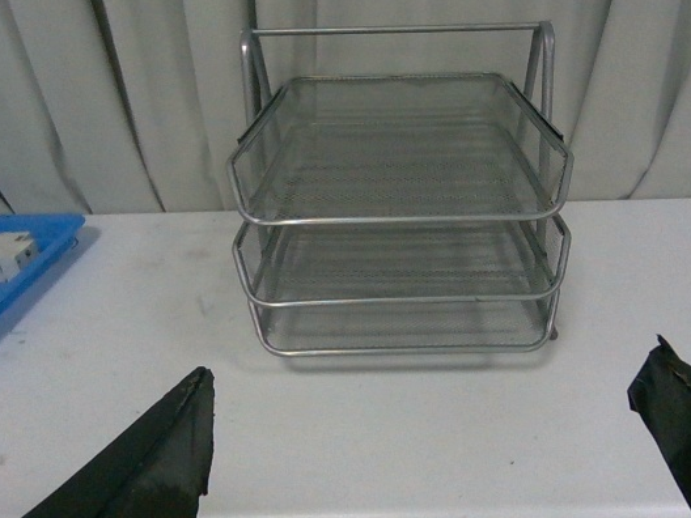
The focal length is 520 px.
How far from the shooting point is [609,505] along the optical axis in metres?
0.348

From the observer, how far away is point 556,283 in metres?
0.395

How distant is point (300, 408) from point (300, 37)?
427mm

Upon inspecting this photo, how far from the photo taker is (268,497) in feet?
1.214

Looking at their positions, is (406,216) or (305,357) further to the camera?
(305,357)

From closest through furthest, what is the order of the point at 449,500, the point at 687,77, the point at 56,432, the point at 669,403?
the point at 669,403
the point at 449,500
the point at 56,432
the point at 687,77

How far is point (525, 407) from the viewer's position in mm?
425

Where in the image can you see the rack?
[399,200]

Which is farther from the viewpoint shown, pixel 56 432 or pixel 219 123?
pixel 219 123

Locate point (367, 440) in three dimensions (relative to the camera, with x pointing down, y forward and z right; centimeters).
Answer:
(14.1, 40.7, 1.7)

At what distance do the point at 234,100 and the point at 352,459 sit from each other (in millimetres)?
449

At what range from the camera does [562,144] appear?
0.399 m

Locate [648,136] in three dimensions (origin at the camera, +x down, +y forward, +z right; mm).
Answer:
(-158, 654, 392)

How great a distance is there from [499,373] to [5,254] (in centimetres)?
54.9

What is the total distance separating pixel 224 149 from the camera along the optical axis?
2.233ft

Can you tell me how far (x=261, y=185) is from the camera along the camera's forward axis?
0.455 meters

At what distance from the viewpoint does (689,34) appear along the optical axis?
59.2 centimetres
